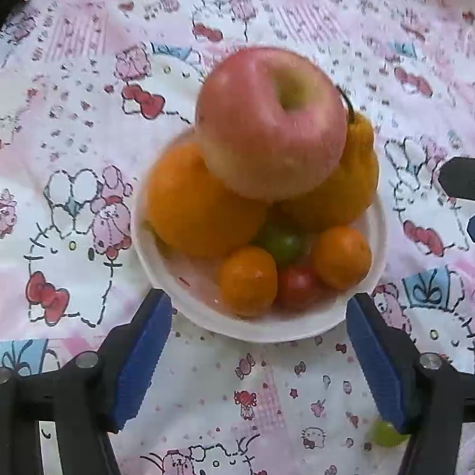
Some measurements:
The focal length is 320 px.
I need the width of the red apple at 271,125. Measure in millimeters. roughly 76 mm
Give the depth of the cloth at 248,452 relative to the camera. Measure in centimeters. roughly 17.0 cm
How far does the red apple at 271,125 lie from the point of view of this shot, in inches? roughly 5.4 in
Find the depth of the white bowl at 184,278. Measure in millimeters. roughly 216 mm
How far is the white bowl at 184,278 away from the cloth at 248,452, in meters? roughly 0.130 m
